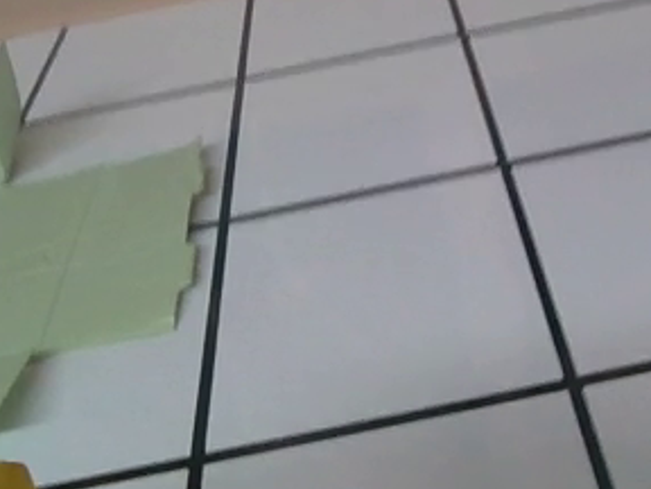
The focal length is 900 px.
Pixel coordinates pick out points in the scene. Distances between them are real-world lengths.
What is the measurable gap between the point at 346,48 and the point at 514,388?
211mm

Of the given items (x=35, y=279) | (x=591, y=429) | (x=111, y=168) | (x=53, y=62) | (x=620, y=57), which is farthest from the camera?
(x=53, y=62)

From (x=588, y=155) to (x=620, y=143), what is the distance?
12 mm

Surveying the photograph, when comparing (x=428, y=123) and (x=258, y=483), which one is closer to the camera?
(x=258, y=483)

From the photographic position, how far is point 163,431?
25.5 cm

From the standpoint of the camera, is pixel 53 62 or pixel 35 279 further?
pixel 53 62

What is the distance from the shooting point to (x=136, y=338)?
286 mm

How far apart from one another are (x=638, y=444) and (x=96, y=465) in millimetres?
142

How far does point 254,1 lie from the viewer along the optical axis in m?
0.46

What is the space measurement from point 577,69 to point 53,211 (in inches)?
8.23

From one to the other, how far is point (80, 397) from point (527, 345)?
0.13 m

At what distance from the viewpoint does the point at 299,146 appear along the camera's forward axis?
34.6 cm

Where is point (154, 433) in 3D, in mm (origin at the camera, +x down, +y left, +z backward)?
(51, 45, -255)

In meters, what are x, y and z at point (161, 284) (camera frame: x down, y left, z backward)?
(0.012, 0.052, -0.303)

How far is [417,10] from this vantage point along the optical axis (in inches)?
16.25

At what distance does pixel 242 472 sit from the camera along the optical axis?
23.7 centimetres

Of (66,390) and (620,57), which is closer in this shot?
(66,390)

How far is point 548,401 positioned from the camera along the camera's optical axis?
22.8cm

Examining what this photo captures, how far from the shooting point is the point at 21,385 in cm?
28.3

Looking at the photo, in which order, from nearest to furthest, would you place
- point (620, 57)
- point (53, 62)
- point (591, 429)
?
1. point (591, 429)
2. point (620, 57)
3. point (53, 62)

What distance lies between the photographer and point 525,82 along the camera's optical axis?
1.133 feet

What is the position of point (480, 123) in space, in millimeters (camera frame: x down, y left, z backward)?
(-45, -58, -330)

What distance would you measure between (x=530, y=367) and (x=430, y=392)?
0.03 metres
